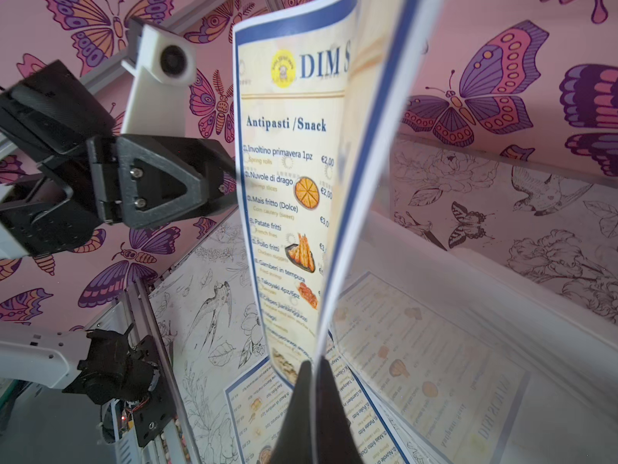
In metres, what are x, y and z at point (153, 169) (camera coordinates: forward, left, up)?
(0.192, 0.114, 0.042)

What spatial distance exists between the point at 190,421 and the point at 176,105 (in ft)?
1.556

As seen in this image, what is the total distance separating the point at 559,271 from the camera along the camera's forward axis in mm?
361

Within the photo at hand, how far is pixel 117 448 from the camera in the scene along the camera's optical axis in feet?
1.568

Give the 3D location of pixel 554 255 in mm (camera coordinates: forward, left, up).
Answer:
(375, -358, -32)

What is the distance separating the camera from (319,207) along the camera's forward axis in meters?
0.131

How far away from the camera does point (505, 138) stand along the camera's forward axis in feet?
1.648

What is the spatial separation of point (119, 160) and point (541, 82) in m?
0.578

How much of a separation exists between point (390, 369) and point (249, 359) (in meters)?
0.247

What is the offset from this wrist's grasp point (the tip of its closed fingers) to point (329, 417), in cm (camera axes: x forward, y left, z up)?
(-2.7, -0.3, 0.4)

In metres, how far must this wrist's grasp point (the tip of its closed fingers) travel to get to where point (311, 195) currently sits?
0.075

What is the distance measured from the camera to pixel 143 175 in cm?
19.0

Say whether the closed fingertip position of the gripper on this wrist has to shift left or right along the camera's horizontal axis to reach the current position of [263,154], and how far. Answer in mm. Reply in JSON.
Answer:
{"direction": "left", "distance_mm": 28}

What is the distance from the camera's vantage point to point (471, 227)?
1.476 ft

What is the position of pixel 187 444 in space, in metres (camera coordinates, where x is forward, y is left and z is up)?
(0.435, 0.199, -0.324)

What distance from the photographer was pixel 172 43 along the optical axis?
19.8cm

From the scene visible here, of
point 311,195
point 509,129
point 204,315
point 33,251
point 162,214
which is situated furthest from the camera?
point 204,315

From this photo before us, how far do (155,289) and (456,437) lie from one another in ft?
2.328

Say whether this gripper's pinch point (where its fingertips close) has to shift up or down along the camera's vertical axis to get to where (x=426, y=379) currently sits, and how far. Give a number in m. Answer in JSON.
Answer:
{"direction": "down", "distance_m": 0.137}

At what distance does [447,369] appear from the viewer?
350 millimetres

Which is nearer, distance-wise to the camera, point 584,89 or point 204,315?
point 584,89

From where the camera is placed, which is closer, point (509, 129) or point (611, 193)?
point (611, 193)

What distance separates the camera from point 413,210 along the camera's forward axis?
519 mm

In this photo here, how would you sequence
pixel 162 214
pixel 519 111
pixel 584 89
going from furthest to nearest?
1. pixel 519 111
2. pixel 584 89
3. pixel 162 214

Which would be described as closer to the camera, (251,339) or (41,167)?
(41,167)

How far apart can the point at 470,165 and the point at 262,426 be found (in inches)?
22.85

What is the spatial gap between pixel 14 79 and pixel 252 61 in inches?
25.50
